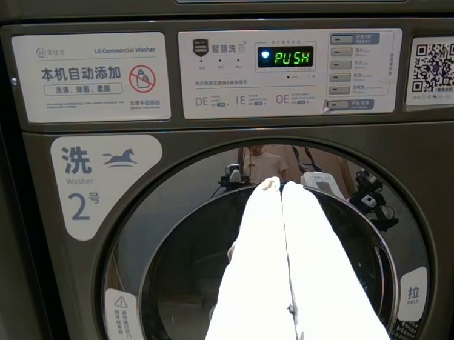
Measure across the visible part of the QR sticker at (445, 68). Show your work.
Real size ≈ 8.4 cm
Opposite edges: (445, 37), (445, 103)
Size in pixels = 103 - 37 = 66 px
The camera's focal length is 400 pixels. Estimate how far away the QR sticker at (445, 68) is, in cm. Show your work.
Depth = focal length * real size / size in pixels = 400 * 8.4 / 66 = 50.9 cm
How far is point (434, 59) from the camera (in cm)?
52.1
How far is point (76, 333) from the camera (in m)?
0.660
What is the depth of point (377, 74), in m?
0.516
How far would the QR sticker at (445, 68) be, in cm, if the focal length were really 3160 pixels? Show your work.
Depth = focal length * real size / size in pixels = 3160 * 8.4 / 66 = 402.2 cm
